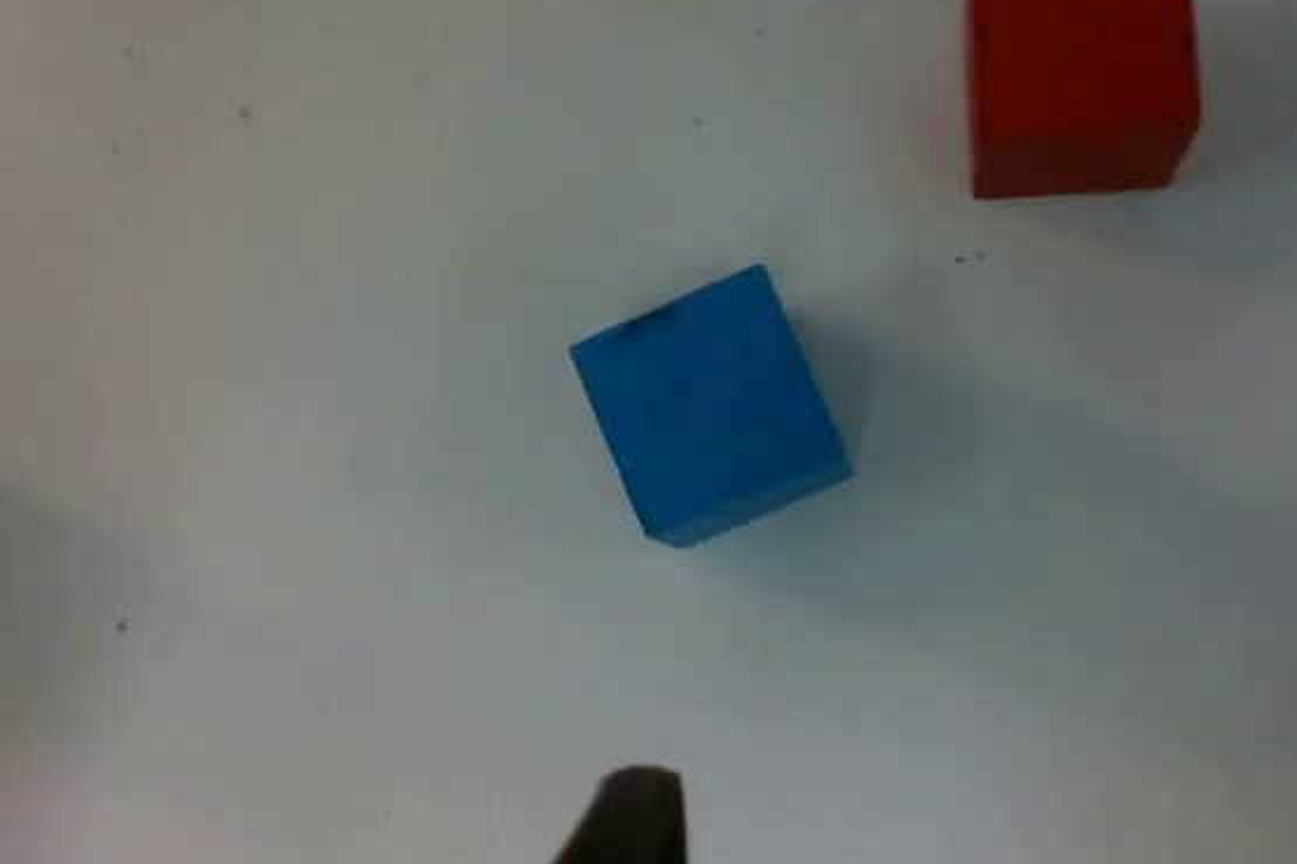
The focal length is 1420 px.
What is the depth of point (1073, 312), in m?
0.373
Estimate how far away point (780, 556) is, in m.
0.373
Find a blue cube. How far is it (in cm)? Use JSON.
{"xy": [708, 401], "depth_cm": 33.3}
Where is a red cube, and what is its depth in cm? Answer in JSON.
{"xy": [1082, 55], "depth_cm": 33.1}
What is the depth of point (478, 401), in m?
0.389
